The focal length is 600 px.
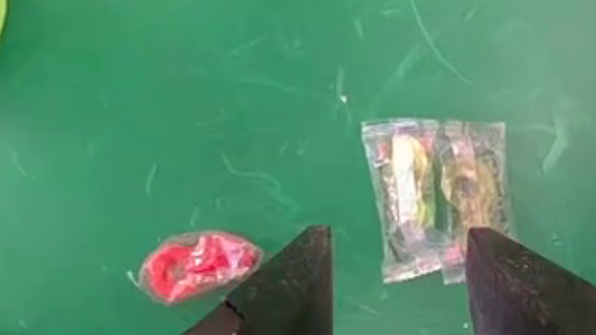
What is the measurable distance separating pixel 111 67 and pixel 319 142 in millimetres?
116

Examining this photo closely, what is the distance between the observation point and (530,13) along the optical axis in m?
0.274

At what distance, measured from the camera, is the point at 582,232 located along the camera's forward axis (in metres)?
0.270

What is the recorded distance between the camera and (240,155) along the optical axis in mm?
303

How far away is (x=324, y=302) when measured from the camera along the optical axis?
90 mm

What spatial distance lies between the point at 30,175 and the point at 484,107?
0.238 meters

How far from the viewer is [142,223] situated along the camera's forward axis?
1.032 ft

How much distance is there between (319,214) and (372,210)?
26mm

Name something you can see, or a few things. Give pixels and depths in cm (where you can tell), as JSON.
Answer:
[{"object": "small red sweet", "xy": [197, 264], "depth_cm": 29.3}, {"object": "clear greenish sweet", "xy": [411, 190]}]

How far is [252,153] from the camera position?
302mm

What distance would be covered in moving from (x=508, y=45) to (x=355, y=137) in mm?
86

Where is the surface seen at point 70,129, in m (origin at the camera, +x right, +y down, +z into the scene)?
(-0.118, -0.020, 0.322)

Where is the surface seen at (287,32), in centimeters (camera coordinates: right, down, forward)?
(-0.5, -6.8, 29.7)

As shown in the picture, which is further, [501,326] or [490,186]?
[490,186]

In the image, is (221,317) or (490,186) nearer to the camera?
(221,317)

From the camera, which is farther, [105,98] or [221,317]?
[105,98]

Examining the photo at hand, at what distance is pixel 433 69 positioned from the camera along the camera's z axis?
0.283m

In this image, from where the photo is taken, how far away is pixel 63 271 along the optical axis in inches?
12.74
